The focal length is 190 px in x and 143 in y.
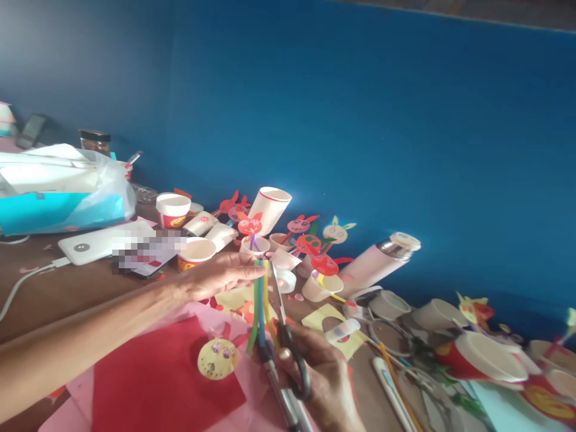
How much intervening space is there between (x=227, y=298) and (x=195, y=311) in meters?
0.063

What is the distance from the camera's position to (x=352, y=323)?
324 mm

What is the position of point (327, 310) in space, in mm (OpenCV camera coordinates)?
(81, 265, 416)

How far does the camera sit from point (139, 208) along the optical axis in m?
0.491

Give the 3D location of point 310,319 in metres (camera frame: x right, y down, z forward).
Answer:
(0.041, 0.268, 0.379)

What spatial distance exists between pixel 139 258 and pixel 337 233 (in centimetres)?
41.8

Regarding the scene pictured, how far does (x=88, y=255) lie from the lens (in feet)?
0.946

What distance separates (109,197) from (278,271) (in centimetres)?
40.0

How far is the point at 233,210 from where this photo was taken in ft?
1.538

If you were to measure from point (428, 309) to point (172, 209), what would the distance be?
0.672 meters

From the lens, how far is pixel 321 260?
0.378 metres

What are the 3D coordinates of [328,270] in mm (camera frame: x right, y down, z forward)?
(75, 139, 375)

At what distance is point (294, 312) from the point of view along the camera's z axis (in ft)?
1.249

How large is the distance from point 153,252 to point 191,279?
21.2 centimetres

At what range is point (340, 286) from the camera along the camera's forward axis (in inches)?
16.38

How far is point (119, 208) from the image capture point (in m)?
0.374

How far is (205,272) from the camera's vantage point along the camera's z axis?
211 millimetres

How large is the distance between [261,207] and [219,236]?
134mm
